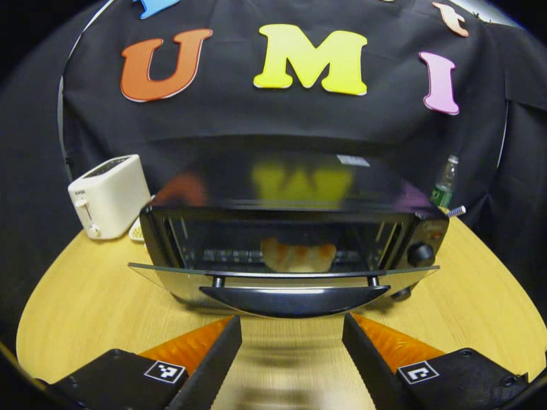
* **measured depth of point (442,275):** 325 mm
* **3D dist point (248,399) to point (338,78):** 788 mm
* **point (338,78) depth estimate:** 543 mm
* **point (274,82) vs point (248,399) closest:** Point (248,399)
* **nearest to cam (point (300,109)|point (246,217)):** Point (246,217)
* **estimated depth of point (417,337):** 220 mm
